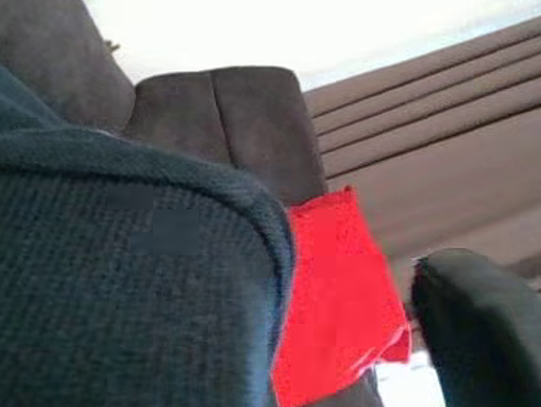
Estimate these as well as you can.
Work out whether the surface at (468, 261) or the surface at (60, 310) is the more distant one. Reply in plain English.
Probably the surface at (468, 261).

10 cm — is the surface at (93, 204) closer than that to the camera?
yes

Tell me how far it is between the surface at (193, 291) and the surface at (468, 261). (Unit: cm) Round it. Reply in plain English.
Around 5 cm.

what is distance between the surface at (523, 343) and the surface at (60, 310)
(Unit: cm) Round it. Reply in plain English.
It comes to 5 cm.

